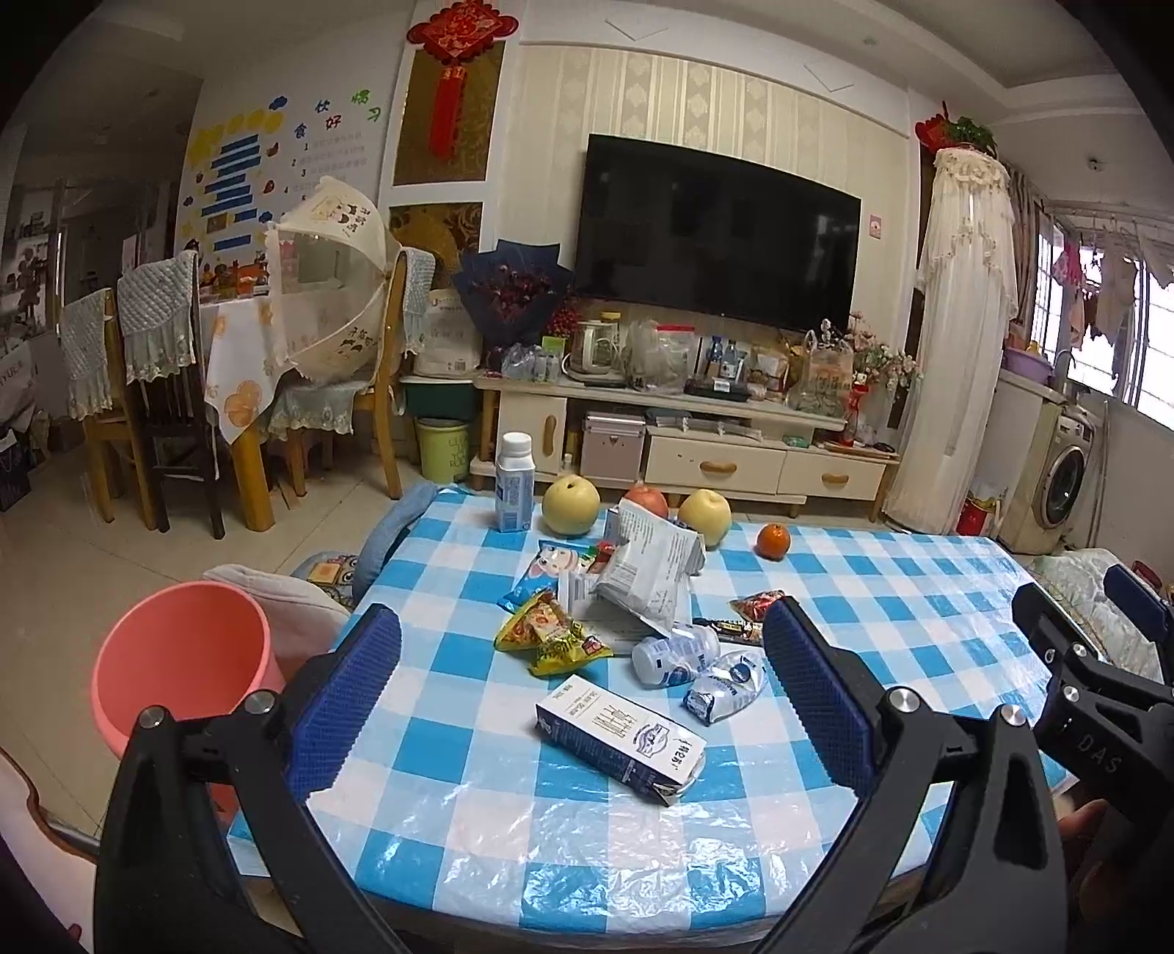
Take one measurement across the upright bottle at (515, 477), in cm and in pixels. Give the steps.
Physical span ≈ 14.3 cm
Opposite edges: (515, 432), (515, 533)
Apparent span = 533 - 432 = 101 px
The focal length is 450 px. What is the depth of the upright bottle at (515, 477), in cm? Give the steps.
Distance from the camera = focal length * physical span / apparent span = 450 * 14.3 / 101 = 63.7 cm
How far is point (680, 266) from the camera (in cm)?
163.2
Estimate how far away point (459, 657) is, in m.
0.401
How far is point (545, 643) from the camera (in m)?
0.388
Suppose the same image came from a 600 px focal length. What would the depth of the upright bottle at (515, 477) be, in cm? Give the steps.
Distance from the camera = focal length * physical span / apparent span = 600 * 14.3 / 101 = 85.0 cm
